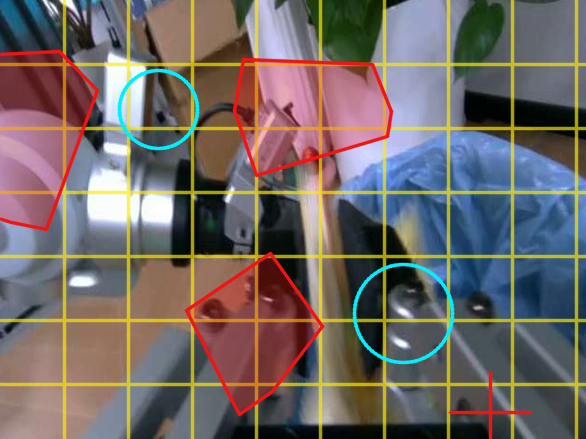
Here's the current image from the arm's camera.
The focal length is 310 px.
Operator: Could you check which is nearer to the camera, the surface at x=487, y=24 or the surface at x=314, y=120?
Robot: surface at x=487, y=24
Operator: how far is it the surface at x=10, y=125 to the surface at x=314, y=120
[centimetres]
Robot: 92.6
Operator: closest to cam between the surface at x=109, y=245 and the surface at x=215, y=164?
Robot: surface at x=109, y=245
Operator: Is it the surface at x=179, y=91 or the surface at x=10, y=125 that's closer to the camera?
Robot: surface at x=10, y=125
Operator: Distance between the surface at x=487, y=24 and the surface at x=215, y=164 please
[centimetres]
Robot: 95.8
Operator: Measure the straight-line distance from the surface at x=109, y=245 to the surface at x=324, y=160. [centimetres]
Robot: 91.6
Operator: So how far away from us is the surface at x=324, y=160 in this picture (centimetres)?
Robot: 109.7
